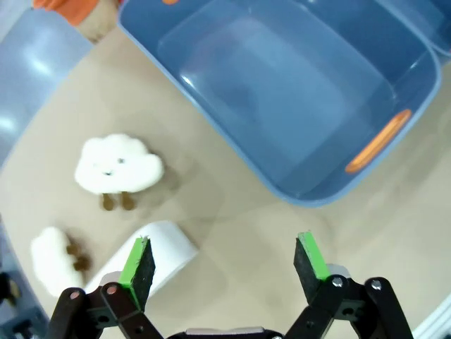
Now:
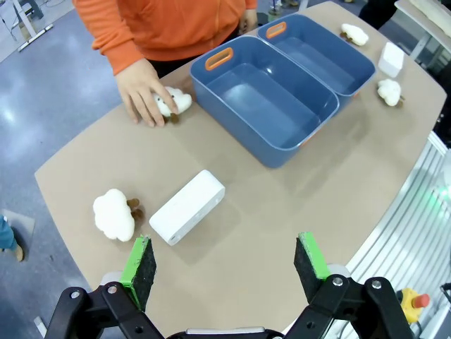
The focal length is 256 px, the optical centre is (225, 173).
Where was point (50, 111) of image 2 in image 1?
[66, 66]
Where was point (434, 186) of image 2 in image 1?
out of view
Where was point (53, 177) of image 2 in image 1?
[5, 197]
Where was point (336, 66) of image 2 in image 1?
out of view
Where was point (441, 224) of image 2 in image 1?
out of view
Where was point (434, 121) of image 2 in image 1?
out of view
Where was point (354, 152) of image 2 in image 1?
[446, 159]
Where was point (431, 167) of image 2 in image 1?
out of view
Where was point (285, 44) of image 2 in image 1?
out of view
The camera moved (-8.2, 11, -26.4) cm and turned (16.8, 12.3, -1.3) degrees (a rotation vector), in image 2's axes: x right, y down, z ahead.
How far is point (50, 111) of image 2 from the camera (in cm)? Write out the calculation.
Match in image 1: (66, 66)
Lens distortion: too large to triangulate
Depth: about 166.1 cm
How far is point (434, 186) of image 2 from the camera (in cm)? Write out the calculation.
Match in image 1: out of view, so can't triangulate
Depth: about 67.2 cm
